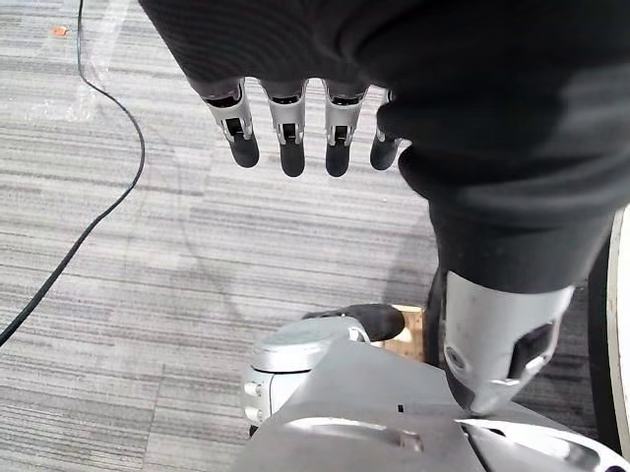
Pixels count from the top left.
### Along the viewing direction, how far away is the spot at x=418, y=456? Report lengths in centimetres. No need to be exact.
About 11 centimetres.

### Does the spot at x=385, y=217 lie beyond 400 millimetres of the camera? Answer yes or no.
Yes

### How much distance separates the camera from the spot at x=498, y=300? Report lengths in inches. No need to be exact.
Estimated at 3 inches.

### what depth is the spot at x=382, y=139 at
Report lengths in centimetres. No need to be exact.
That's 17 centimetres.

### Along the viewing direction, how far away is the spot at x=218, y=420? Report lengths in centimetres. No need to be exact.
53 centimetres, roughly.

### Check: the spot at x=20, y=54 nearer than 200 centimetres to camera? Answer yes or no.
Yes

